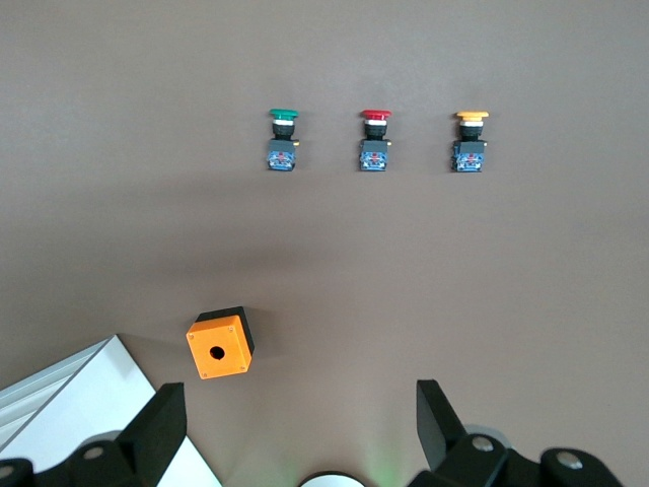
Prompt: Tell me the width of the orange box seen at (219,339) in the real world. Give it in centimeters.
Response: 9.0 centimeters.

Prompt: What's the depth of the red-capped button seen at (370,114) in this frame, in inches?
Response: 19.7 inches.

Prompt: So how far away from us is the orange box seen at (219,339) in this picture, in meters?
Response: 0.554 meters.

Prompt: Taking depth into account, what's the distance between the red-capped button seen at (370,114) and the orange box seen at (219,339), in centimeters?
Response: 36.9 centimeters.

